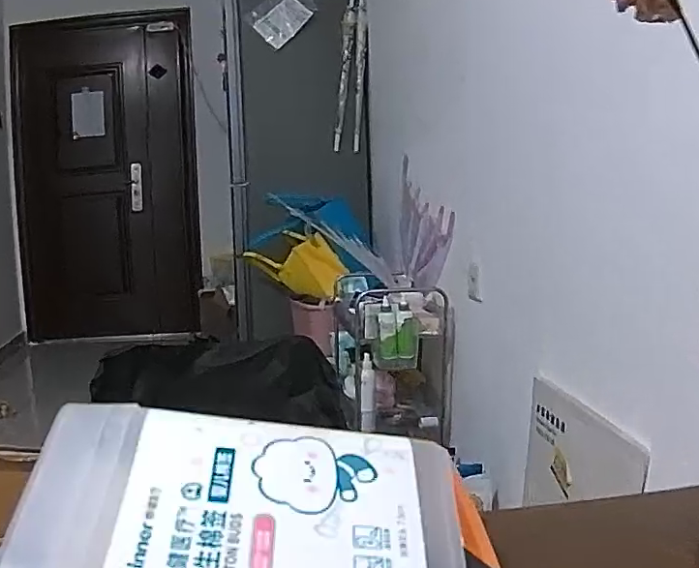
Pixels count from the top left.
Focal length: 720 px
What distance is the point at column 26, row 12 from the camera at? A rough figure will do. Roughly 4.1 m.
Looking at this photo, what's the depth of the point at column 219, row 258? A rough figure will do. Roughly 4.5 m.
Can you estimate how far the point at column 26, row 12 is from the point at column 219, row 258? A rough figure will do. Roughly 2.1 m.
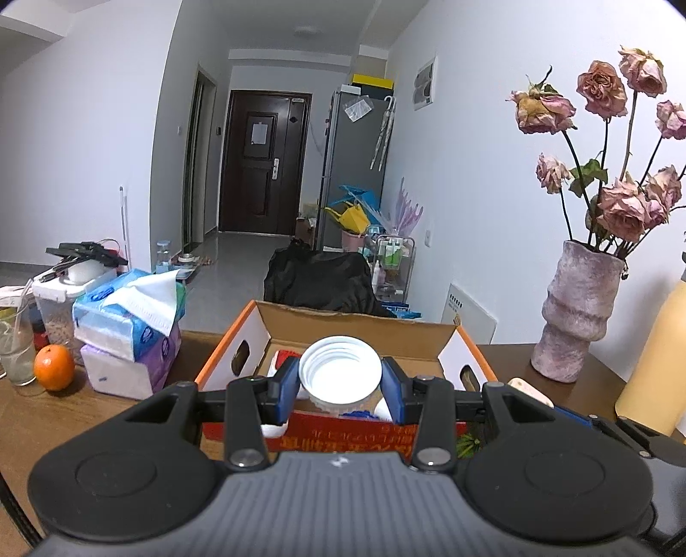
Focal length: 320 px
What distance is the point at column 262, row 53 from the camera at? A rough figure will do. Roughly 3.5 m.
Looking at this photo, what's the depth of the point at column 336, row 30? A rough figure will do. Roughly 2.8 m.
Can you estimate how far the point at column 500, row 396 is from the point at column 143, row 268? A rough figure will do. Roughly 2.9 m.
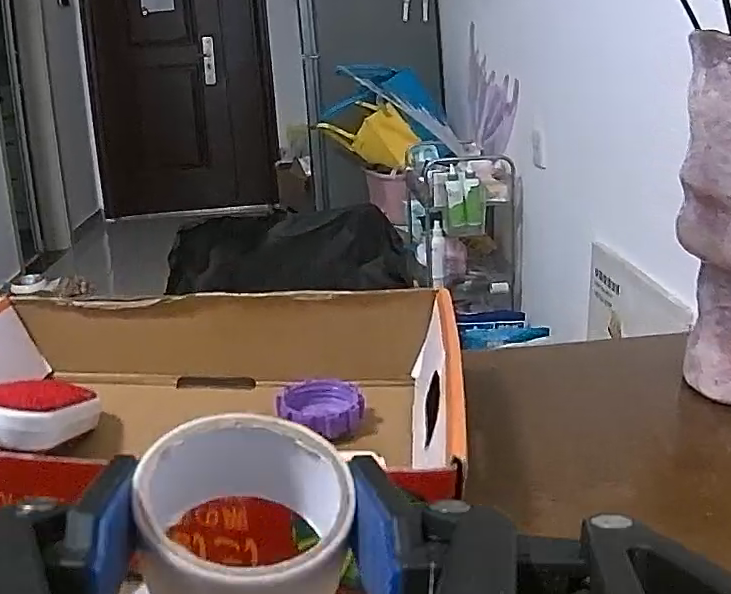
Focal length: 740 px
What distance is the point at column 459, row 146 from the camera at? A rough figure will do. Roughly 2.2 m.
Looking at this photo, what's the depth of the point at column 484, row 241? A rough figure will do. Roughly 2.0 m.
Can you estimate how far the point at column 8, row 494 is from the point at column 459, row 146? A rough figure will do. Roughly 2.1 m.
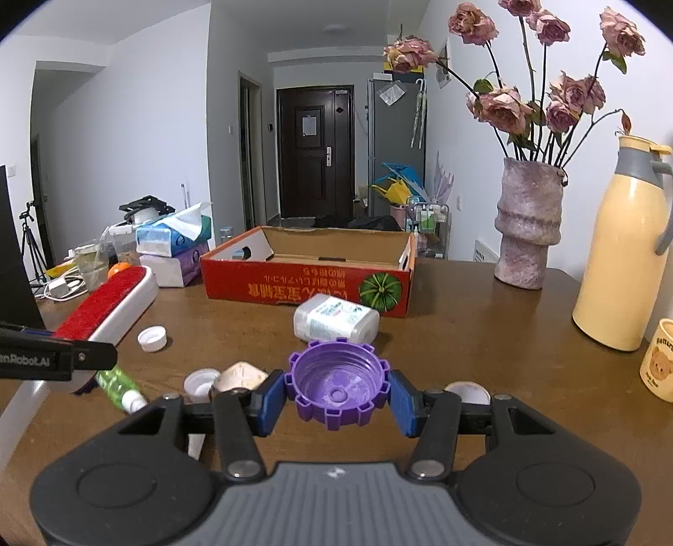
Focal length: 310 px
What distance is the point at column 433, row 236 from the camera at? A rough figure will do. Roughly 2.0 m.
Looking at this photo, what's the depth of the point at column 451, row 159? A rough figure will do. Roughly 1.9 m.
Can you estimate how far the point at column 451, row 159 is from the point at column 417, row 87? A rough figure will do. Roughly 1.2 m.
